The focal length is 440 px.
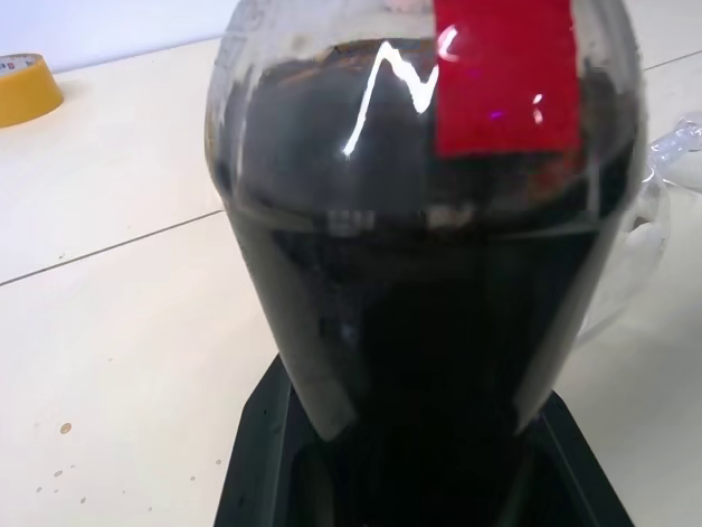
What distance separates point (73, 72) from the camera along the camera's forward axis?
0.503 meters

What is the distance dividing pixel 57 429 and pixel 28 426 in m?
0.012

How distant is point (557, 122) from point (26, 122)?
46.1 centimetres

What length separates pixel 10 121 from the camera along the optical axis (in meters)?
0.386

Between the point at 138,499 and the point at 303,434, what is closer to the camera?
the point at 303,434

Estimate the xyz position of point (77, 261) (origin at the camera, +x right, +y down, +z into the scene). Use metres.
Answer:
(-0.145, -0.001, 0.231)

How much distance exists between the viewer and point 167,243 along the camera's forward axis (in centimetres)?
23.6

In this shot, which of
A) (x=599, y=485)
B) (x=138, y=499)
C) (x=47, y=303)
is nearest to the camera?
(x=599, y=485)

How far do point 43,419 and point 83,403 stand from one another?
14mm

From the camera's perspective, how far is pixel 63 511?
5.43 inches

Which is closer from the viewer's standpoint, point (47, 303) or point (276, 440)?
point (276, 440)

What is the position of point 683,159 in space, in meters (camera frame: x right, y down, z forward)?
(0.196, -0.062, 0.259)

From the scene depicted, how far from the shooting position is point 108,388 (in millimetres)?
170

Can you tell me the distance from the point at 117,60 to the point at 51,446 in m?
0.515

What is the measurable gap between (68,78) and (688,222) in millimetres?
579

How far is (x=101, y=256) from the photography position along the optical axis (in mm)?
232

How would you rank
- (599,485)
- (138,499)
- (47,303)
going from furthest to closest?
(47,303) → (138,499) → (599,485)

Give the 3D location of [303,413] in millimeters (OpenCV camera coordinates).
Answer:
(-7, 23, 67)

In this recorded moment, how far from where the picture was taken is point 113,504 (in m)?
0.138

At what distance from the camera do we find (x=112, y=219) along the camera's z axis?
257 millimetres

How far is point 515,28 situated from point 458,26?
1.0cm

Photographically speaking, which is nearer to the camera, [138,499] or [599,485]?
[599,485]

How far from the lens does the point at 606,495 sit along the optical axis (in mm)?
60
